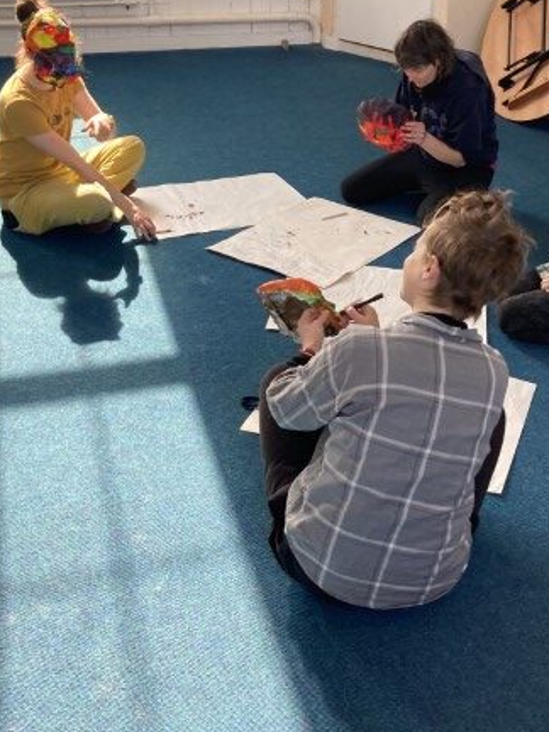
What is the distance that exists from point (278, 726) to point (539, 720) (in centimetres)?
41

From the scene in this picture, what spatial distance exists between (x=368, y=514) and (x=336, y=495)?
2.3 inches

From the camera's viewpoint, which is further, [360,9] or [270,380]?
[360,9]

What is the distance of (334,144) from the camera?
358 centimetres

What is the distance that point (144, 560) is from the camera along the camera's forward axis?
5.36ft

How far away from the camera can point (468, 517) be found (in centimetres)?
143

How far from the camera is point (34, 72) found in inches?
101

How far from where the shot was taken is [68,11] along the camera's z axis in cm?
471

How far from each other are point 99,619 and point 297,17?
14.1ft

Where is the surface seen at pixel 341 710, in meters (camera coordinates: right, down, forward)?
(0.11, 0.55, 1.37)

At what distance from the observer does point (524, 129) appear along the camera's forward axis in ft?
12.5

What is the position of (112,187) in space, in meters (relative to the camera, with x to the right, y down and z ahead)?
(-0.50, -0.56, 2.73)

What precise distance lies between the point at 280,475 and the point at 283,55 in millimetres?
3847

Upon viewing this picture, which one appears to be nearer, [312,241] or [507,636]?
[507,636]

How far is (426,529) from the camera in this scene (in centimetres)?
135

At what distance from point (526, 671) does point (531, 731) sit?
0.11 metres

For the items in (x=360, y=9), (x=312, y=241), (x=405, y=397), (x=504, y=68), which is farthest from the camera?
(x=360, y=9)

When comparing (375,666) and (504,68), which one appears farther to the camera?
(504,68)

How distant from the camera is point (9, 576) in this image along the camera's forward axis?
1.60m

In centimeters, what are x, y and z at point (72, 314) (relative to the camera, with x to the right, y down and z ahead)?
(-55, -14, 240)

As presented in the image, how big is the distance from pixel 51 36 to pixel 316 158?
4.08 ft

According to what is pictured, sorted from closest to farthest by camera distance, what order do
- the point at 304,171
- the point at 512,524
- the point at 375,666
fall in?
the point at 375,666, the point at 512,524, the point at 304,171

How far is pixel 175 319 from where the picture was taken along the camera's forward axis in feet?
7.79
